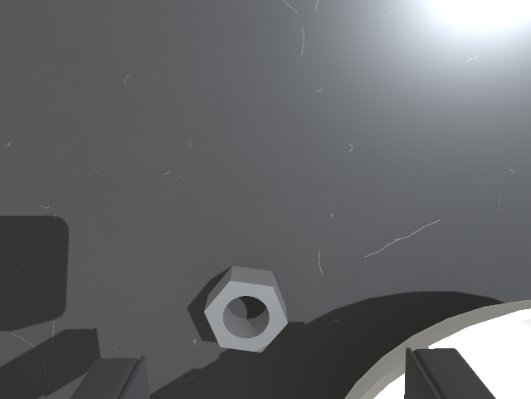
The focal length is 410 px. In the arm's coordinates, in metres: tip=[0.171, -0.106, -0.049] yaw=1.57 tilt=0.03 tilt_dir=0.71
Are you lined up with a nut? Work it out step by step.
Nut: pixel (241, 327)
Spot straight below the gripper: (271, 305)
Offset right in the picture ≈ -0.011 m
Offset up in the picture ≈ -0.011 m
Picture right, in the arm's axes = (cos(yaw), sin(yaw)) = (cos(1.57), sin(1.57)) = (0.001, 1.000)
Picture up, in the arm's axes = (-sin(yaw), cos(yaw)) = (-1.000, 0.001)
Move = offset right × picture right + offset up × picture up = -0.011 × (0.001, 1.000) + (-0.011) × (-1.000, 0.001) = (0.011, -0.011) m
Target = tip + move = (0.171, -0.106) + (0.011, -0.011) = (0.182, -0.117) m
Distance to move = √(0.011² + (-0.011)²) = 0.016 m
Lined up (within 0.02 m)? 0.016 < 0.02, so yes
